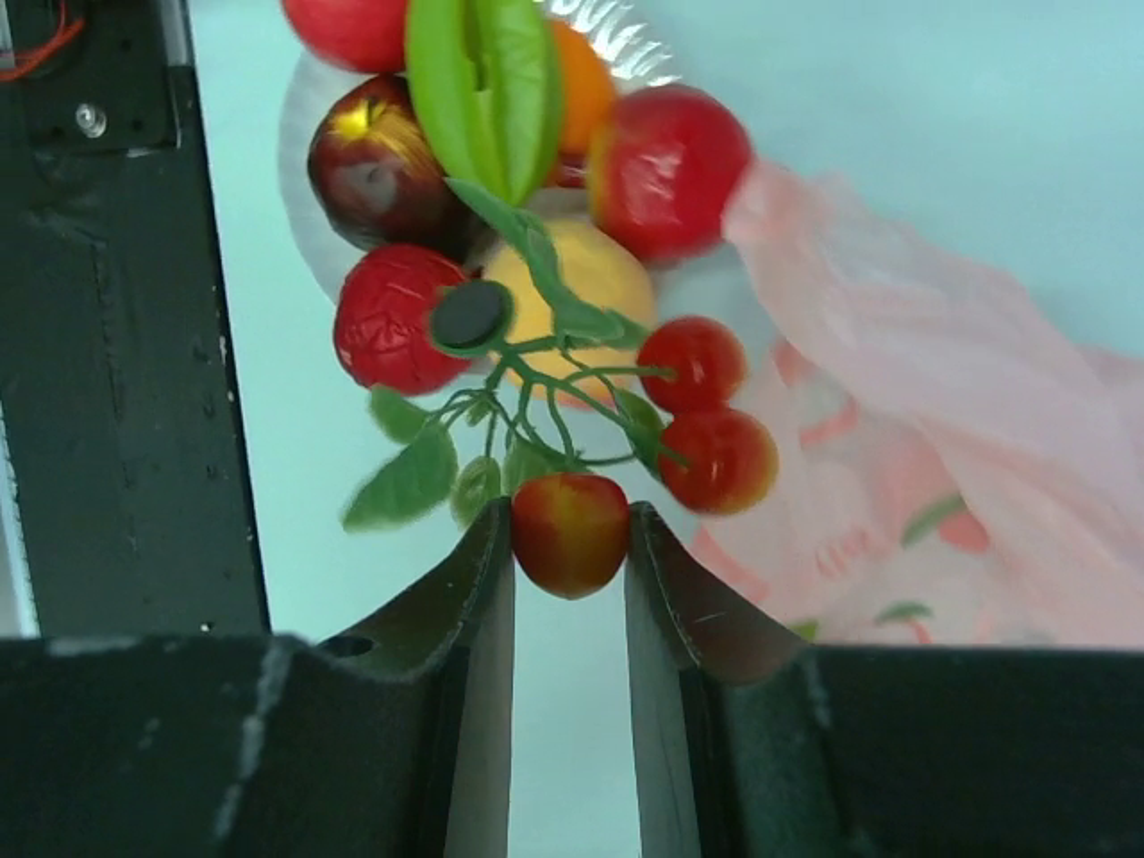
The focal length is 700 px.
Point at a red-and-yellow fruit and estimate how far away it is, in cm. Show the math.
Position in the image: (569, 517)
Edges: (570, 474), (570, 597)
Apparent span = 597 - 474 = 123 px
Physical span ≈ 2.5 cm
Distance = focal length × physical span / apparent span = 700 × 2.5 / 123 = 14.2 cm
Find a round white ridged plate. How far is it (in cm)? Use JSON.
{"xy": [640, 61], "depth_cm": 33.9}
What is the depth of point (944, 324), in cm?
23.7
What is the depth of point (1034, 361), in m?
0.240
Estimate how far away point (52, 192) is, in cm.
35.8
